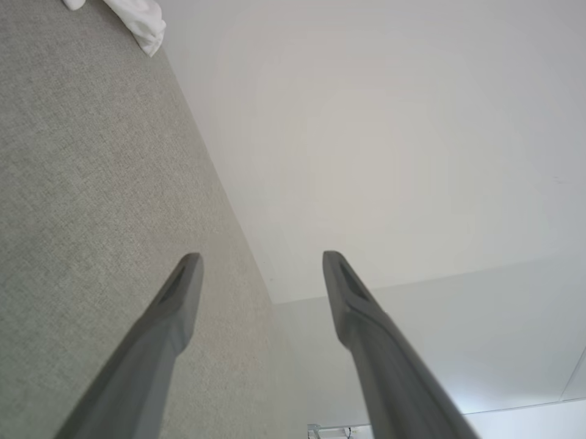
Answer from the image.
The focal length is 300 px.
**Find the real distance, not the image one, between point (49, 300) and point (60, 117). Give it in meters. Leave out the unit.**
0.106

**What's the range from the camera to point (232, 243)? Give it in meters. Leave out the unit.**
0.380

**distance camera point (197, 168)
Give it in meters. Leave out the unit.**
0.337

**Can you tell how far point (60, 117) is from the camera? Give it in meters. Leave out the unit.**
0.164

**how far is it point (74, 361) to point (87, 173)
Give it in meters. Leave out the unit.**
0.108

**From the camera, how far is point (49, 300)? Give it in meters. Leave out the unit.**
0.139

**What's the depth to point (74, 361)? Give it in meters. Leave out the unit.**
0.145

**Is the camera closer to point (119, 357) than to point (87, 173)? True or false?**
True

